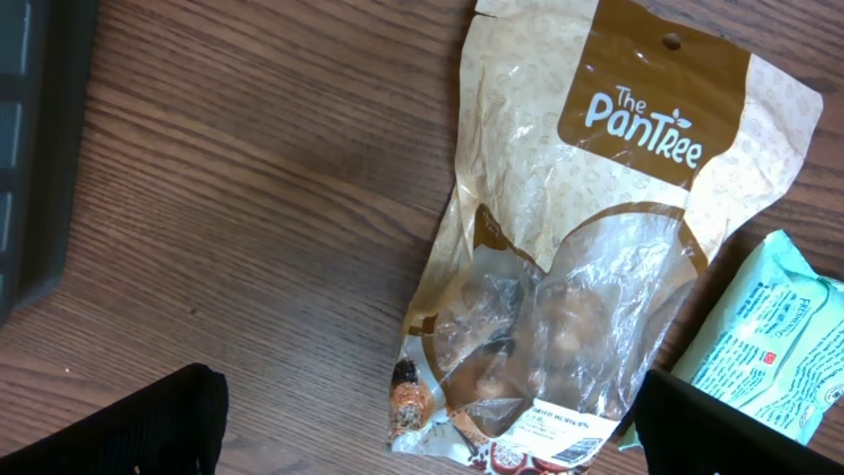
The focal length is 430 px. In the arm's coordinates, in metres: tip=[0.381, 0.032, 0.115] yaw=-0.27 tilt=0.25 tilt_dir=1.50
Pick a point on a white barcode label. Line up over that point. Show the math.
White barcode label: at (558, 434)
Going straight down, the gripper lands at: (433, 260)
Gap right in the image ≈ 0.057 m
Gap up in the image ≈ -0.069 m
Image right, in the arm's axes = (cos(yaw), sin(yaw)) = (cos(-0.27), sin(-0.27)) = (0.964, -0.267)
Image up, in the arm's axes = (-sin(yaw), cos(yaw)) = (0.267, 0.964)
Move = gap right × image right + gap up × image up = 0.057 × (0.964, -0.267) + (-0.069) × (0.267, 0.964) = (0.037, -0.082) m
New position = tip + move = (0.381, 0.032) + (0.037, -0.082) = (0.418, -0.050) m
Length of the move = √(0.037² + (-0.082)²) = 0.090 m
Already lined up (within 0.02 m)? 0.090 ≥ 0.02, so no
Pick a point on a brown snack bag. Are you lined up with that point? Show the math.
Brown snack bag: at (637, 129)
Going straight down, the gripper lands at: (433, 260)
Gap right in the image ≈ 0.077 m
Gap up in the image ≈ 0.061 m
Image right, in the arm's axes = (cos(yaw), sin(yaw)) = (cos(-0.27), sin(-0.27)) = (0.964, -0.267)
Image up, in the arm's axes = (-sin(yaw), cos(yaw)) = (0.267, 0.964)
Move = gap right × image right + gap up × image up = 0.077 × (0.964, -0.267) + 0.061 × (0.267, 0.964) = (0.091, 0.038) m
New position = tip + move = (0.381, 0.032) + (0.091, 0.038) = (0.472, 0.070) m
Length of the move = √(0.091² + 0.038²) = 0.099 m
Lined up (within 0.02 m)? 0.099 ≥ 0.02, so no
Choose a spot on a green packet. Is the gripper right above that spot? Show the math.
Green packet: at (762, 358)
Going straight down, the gripper lands at: (433, 260)
Gap right in the image ≈ 0.147 m
Gap up in the image ≈ -0.037 m
Image right, in the arm's axes = (cos(yaw), sin(yaw)) = (cos(-0.27), sin(-0.27)) = (0.964, -0.267)
Image up, in the arm's axes = (-sin(yaw), cos(yaw)) = (0.267, 0.964)
Move = gap right × image right + gap up × image up = 0.147 × (0.964, -0.267) + (-0.037) × (0.267, 0.964) = (0.132, -0.075) m
New position = tip + move = (0.381, 0.032) + (0.132, -0.075) = (0.513, -0.043) m
Length of the move = √(0.132² + (-0.075)²) = 0.152 m
Lined up (within 0.02 m)? 0.152 ≥ 0.02, so no
